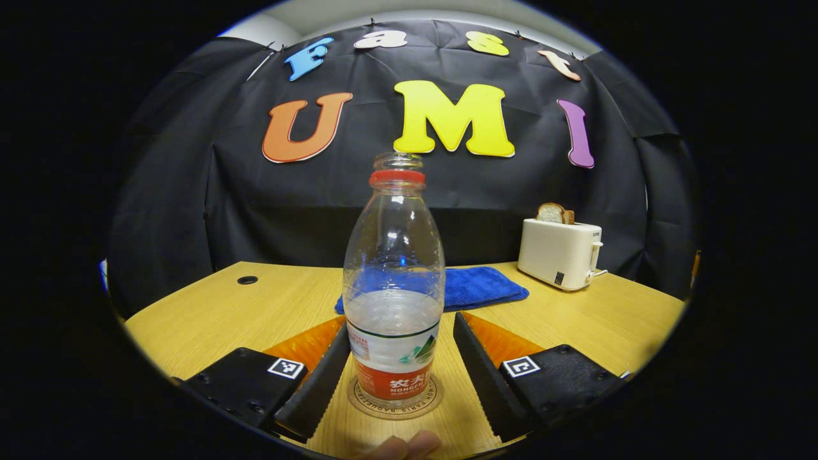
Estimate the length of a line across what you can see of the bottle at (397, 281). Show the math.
Actual size ≈ 5.4 cm
Endpoints: (343, 278), (444, 284)
Apparent size = sqrt((444 - 343)^2 + (284 - 278)^2) = 101 px
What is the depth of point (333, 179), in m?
0.466
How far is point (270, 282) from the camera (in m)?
0.360
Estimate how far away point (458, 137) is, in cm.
47.7
